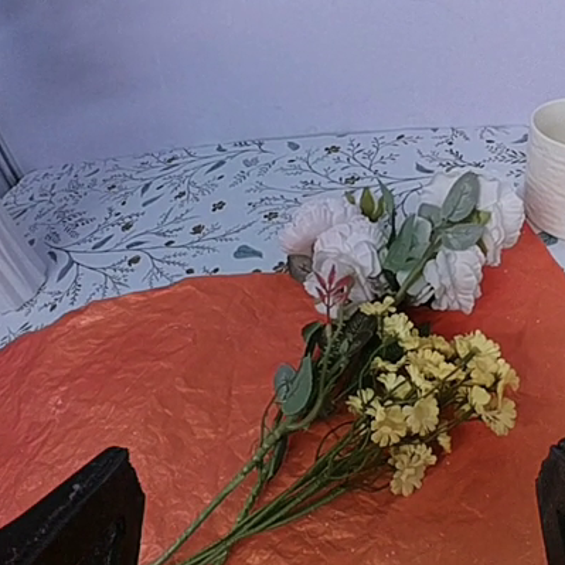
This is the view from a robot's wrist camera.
1. Still short of the orange paper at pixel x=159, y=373 after the jaws advance 8.3 centimeters straight ahead?
A. No
B. Yes
B
2. How far laterally do the gripper fingers have to travel to be aligned with the orange paper?
A. 12.3 centimeters left
B. 12.3 centimeters right
A
